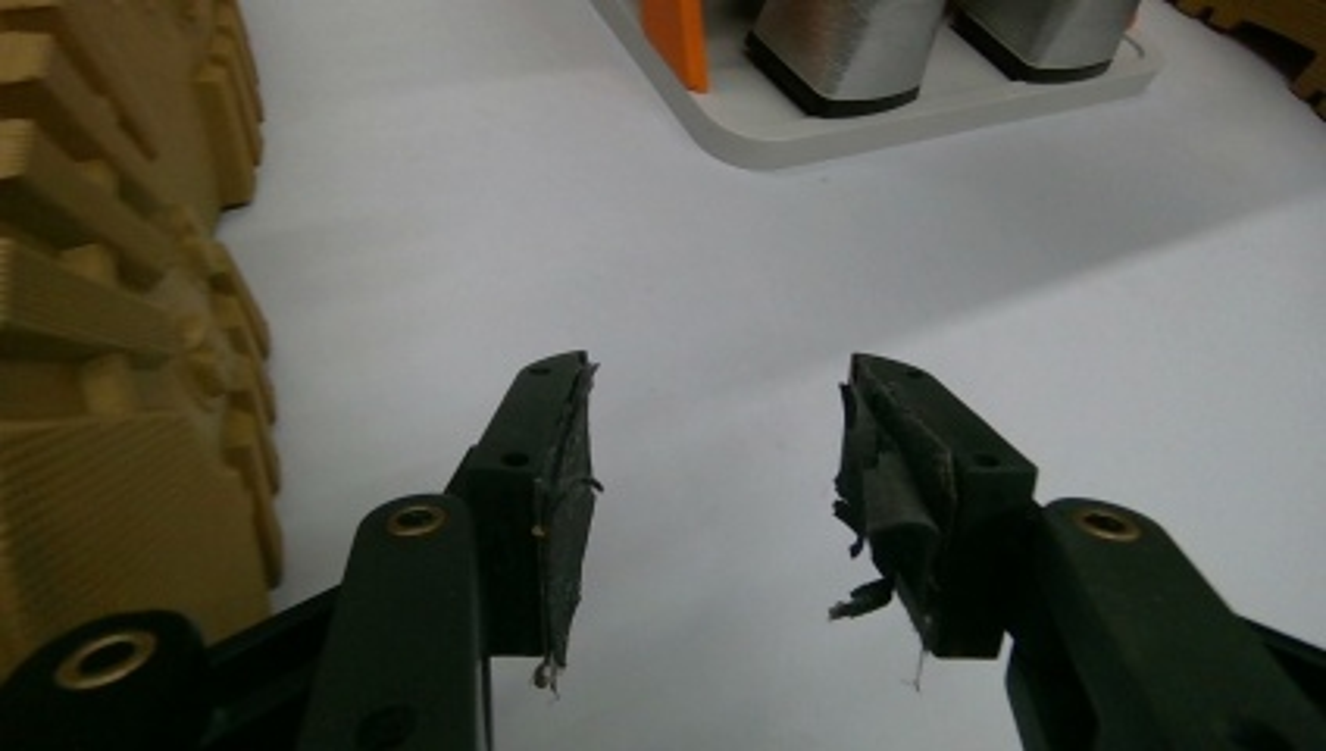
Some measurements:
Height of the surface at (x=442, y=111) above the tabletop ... 0 centimeters
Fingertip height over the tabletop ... 5 centimeters
